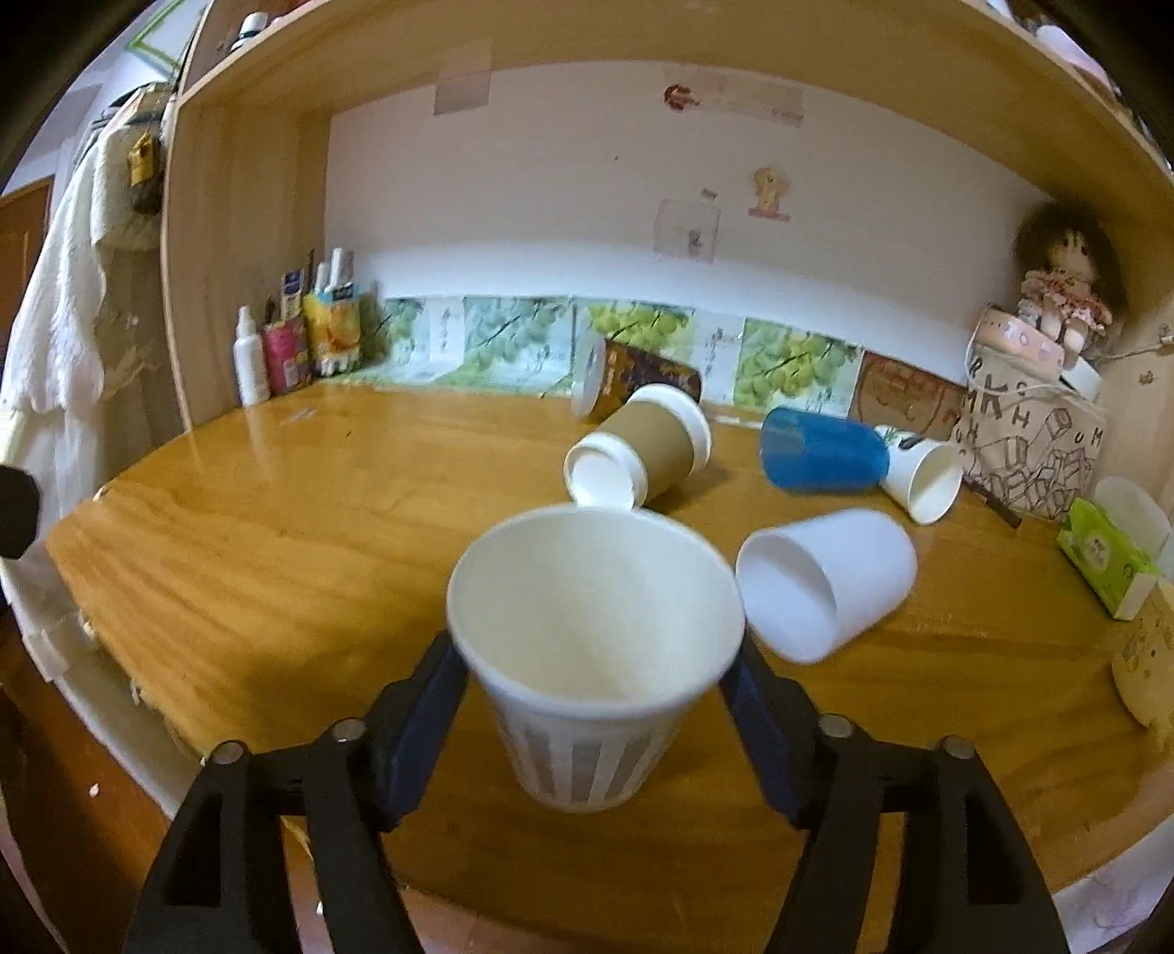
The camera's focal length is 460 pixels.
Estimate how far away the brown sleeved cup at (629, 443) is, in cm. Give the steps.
Actual size: about 5.7 cm
Opposite edges: (610, 416), (664, 493)
Size in pixels = sqrt((664 - 610)^2 + (493 - 416)^2) = 94 px
Distance from the camera = focal length * actual size / size in pixels = 460 * 5.7 / 94 = 27.9 cm
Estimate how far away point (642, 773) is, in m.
0.119
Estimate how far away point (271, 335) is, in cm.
45.0
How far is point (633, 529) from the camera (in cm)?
13.4
